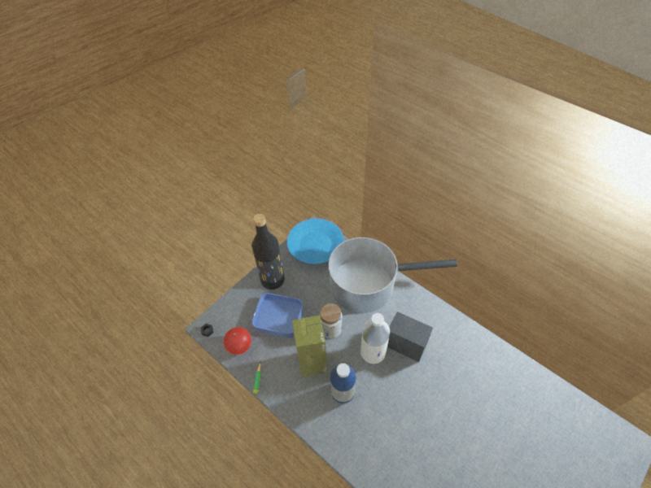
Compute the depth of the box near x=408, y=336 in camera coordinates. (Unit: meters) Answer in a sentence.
It's about 1.21 m away.
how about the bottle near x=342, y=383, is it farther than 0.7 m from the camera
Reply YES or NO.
YES
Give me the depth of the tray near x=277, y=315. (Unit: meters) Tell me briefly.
Roughly 1.37 m from the viewpoint.
